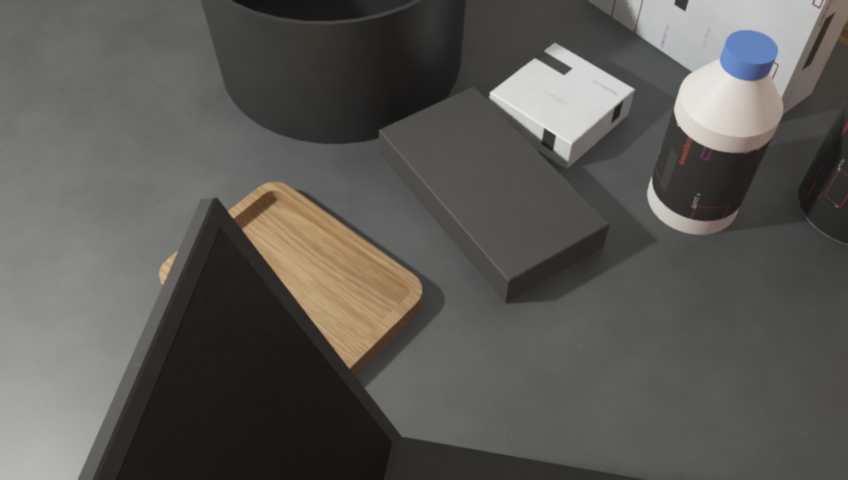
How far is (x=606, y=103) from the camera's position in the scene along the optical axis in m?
0.643

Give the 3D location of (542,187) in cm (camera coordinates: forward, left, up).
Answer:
(59.6, -8.0, 3.6)

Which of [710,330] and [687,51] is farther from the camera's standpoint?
[687,51]

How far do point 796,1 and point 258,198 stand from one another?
39.0cm

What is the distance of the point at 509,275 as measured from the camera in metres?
0.552

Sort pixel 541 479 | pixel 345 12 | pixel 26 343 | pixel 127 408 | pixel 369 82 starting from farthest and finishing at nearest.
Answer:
1. pixel 345 12
2. pixel 369 82
3. pixel 26 343
4. pixel 541 479
5. pixel 127 408

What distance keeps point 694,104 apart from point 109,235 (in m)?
0.396

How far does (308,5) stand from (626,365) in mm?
409

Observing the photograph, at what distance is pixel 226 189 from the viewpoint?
0.629 m

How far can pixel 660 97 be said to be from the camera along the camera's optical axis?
68.6cm

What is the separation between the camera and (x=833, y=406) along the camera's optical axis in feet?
1.734

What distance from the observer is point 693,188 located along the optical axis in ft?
1.878

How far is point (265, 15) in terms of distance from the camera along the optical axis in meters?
0.567

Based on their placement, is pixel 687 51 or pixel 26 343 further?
pixel 687 51

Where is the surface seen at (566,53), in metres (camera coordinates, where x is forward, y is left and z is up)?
(0.675, -0.110, 0.144)

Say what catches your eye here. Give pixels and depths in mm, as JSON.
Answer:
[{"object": "bottle", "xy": [717, 136], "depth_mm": 532}]

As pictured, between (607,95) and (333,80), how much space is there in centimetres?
20.3

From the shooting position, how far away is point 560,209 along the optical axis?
584 mm
